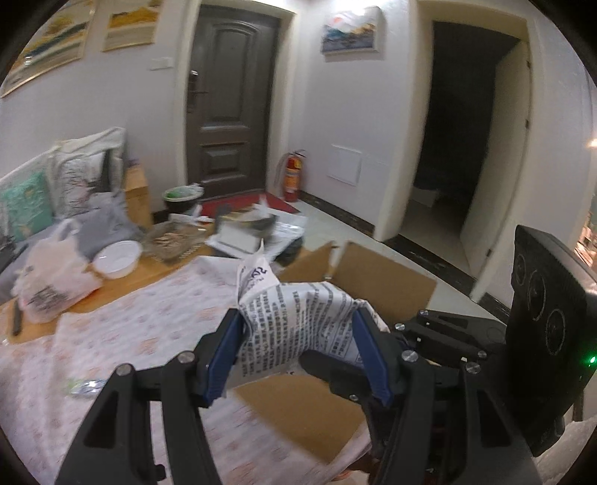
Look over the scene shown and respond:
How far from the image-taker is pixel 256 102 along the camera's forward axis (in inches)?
72.46

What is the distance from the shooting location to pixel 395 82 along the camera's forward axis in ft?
3.708

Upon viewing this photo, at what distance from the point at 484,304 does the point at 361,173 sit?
133.0cm

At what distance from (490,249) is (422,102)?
46.03 inches

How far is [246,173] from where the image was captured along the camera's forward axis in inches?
86.98

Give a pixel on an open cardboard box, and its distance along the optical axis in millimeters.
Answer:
(384,276), 308 millimeters

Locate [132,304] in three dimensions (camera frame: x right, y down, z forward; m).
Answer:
(-0.346, 0.109, 0.378)

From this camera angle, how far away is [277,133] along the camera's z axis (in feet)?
6.591

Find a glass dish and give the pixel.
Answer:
(172, 243)

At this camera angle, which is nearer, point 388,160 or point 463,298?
point 463,298

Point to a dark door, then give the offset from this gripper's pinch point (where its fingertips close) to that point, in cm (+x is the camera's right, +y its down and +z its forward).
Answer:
(228,108), offset (-63.3, -134.3, 158.0)

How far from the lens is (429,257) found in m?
1.590

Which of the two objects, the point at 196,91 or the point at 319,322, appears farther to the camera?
the point at 196,91

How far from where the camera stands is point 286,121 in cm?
193.6

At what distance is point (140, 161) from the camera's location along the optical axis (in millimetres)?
1282

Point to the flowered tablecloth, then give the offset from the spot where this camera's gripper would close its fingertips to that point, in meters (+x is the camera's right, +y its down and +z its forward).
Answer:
(131, 336), offset (-0.307, 0.119, 0.186)

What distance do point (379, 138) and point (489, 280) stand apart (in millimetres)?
1225

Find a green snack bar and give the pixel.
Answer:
(84,384)

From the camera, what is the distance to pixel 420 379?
6.2 centimetres

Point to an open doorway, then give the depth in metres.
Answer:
(459, 131), 1.876 metres

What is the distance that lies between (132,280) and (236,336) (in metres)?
0.497

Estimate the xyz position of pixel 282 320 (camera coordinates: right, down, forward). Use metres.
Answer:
(-0.008, 0.034, 0.111)

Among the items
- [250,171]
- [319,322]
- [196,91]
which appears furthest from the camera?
[250,171]
